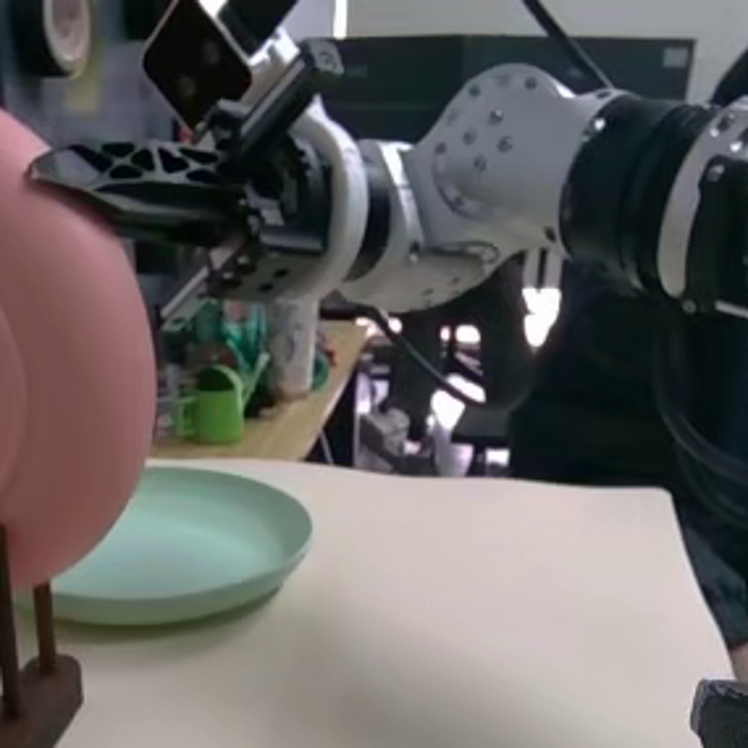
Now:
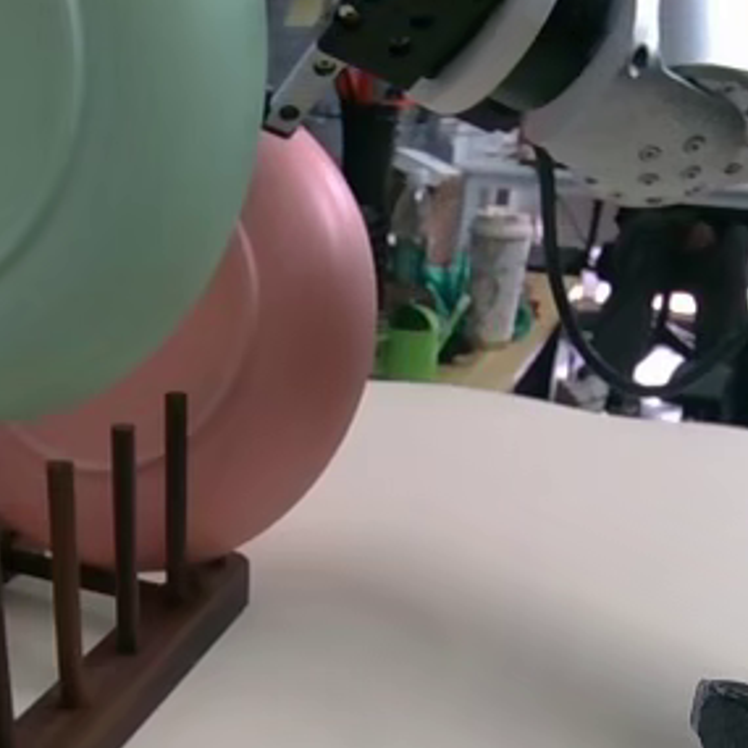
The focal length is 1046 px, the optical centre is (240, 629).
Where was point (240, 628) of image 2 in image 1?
[77, 728]
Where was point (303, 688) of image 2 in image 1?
out of view
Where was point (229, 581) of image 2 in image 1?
[63, 686]
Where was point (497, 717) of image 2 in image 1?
out of view
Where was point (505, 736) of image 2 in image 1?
out of view
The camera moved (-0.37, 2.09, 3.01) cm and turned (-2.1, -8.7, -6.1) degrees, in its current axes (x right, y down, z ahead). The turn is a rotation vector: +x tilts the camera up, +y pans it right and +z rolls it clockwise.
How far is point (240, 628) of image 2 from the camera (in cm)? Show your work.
Match in image 1: (77, 728)
Lens distortion: small
Without the rotation = (77, 728) rotated by (2.1, 8.7, 6.1) degrees = (230, 679)
Parallax in y = 679 - 628 = 51 px
Pixels from centre = 679 - 629 = 50 px
Depth = (focal length * move down - pixels from centre * move ahead) / parallax = (1046 * 2.09 - 50 * 3.01) / 51 = (2186.14 - 150.5) / 51 = 2035.64 / 51 = 39.9 cm
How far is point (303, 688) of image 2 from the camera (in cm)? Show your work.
Match in image 1: out of view, so can't triangulate
Estimated depth ≈ 36.2 cm
